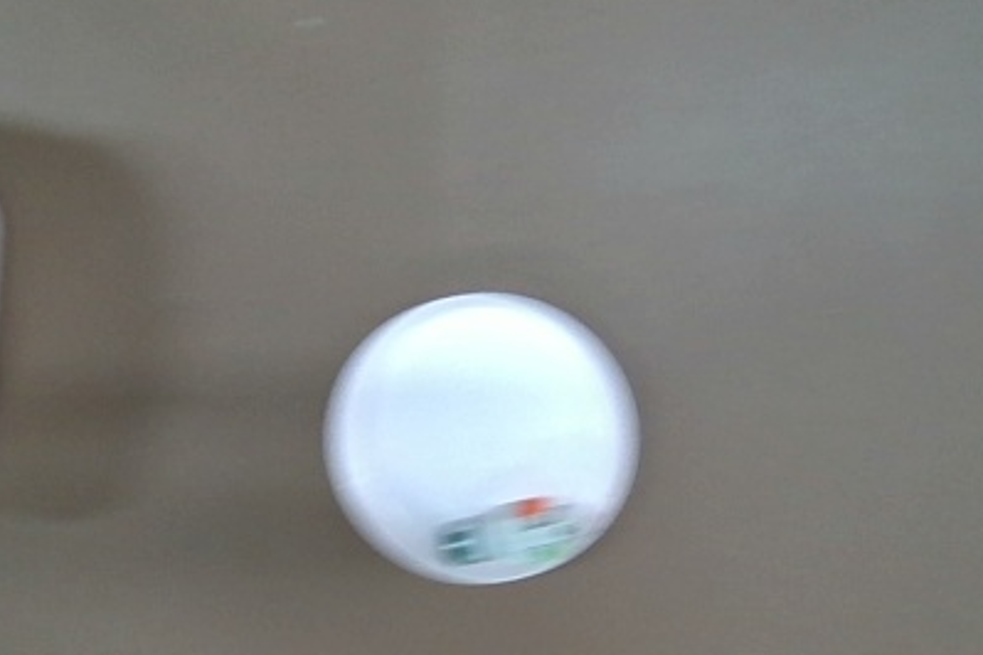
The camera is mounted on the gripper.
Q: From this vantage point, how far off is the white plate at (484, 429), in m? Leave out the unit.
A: 0.609
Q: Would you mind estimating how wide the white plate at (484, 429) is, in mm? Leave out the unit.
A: 204
